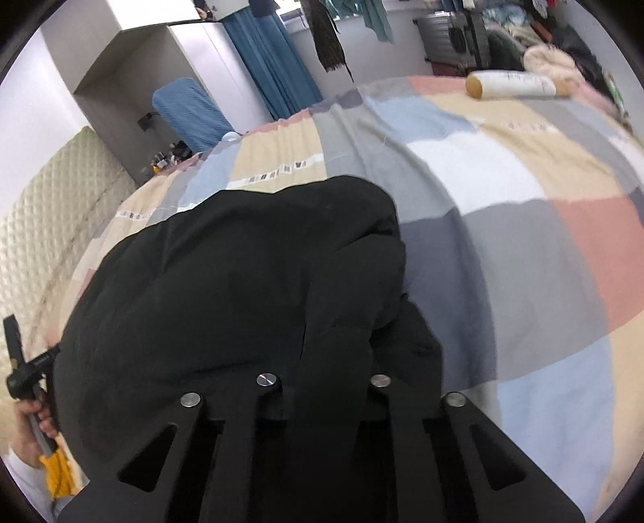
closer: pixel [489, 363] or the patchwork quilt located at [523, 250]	pixel [489, 363]
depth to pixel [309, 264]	14.6 cm
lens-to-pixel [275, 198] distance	17.4 cm
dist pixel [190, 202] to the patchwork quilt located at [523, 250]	62.8 cm
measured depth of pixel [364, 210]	17.5 cm
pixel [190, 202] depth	52.3 cm
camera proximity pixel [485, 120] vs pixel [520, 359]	pixel [520, 359]
